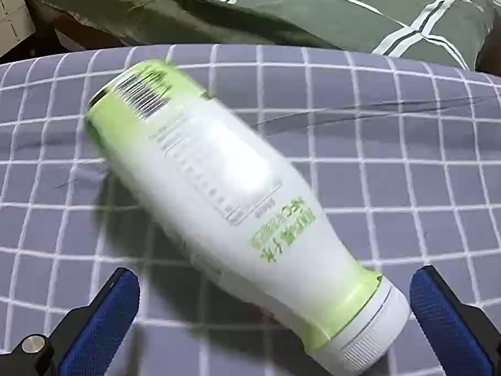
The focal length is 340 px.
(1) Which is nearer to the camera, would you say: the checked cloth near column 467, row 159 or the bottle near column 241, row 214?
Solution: the bottle
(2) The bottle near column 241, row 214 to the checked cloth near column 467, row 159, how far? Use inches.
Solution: 5.7 inches
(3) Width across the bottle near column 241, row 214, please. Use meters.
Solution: 0.048 meters
